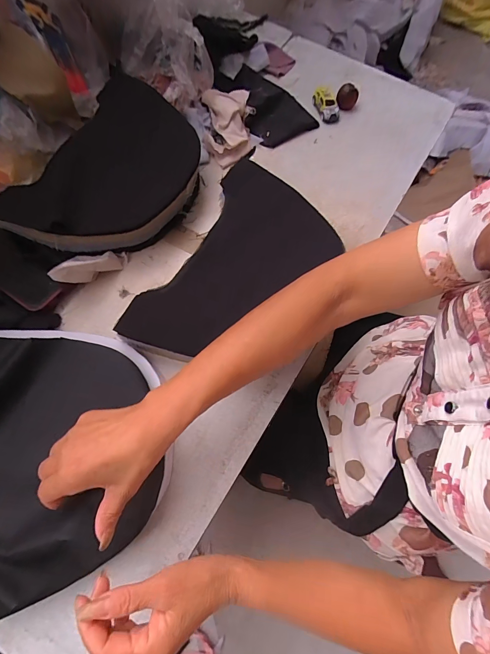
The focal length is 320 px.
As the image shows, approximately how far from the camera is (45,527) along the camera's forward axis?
29.8cm

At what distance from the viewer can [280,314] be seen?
292mm

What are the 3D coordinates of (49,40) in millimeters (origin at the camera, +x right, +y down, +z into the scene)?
(-295, -429, 531)

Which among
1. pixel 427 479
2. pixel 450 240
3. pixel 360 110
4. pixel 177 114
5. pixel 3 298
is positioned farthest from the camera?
pixel 360 110

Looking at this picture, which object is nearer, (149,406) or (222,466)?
(149,406)

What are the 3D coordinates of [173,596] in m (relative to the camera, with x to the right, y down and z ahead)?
(-0.055, 0.209, 0.233)

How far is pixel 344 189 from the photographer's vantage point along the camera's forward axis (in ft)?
1.744

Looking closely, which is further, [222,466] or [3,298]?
[3,298]

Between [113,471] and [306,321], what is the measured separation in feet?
0.677

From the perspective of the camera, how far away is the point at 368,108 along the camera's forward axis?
0.583m

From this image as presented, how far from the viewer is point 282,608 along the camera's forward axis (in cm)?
26.2

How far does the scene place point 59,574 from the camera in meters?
0.293

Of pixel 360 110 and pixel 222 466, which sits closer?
pixel 222 466

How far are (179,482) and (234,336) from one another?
197 millimetres

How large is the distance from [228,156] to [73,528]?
0.543 meters

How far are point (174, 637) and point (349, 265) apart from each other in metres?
0.328

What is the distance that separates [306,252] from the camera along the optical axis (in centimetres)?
44.5

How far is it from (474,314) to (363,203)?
33.4 centimetres

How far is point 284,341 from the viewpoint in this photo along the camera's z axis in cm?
29.1

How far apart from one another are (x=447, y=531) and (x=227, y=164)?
0.554 m

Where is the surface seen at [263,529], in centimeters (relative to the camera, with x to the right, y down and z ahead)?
(4.1, 45.7, 68.8)

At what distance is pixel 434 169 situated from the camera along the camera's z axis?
3.491 ft

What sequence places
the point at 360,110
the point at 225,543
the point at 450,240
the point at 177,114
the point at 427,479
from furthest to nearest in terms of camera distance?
the point at 225,543 > the point at 360,110 > the point at 177,114 > the point at 427,479 > the point at 450,240
